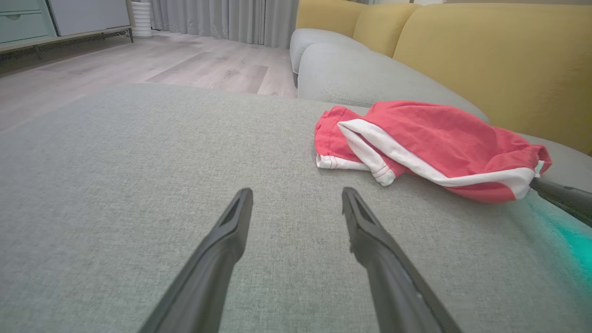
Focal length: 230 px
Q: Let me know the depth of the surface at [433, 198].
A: Around 22.0 cm.
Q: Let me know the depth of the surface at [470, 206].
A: Around 21.9 cm.
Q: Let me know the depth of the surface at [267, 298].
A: Around 13.9 cm.
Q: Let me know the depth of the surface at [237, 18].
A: Around 307.1 cm.
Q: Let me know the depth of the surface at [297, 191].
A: Around 20.4 cm.
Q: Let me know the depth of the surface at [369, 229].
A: Around 8.0 cm.
